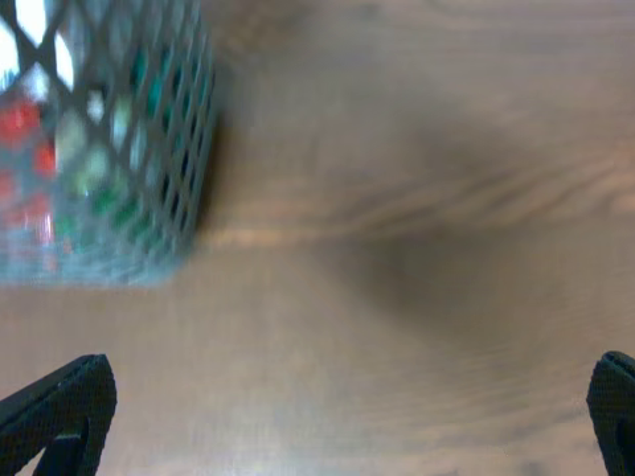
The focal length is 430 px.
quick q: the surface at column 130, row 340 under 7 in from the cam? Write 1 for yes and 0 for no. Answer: 0
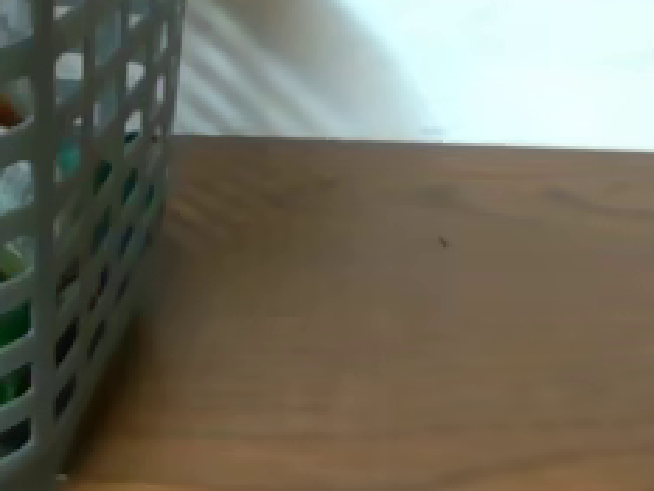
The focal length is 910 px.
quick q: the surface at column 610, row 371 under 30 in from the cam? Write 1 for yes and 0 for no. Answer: 1
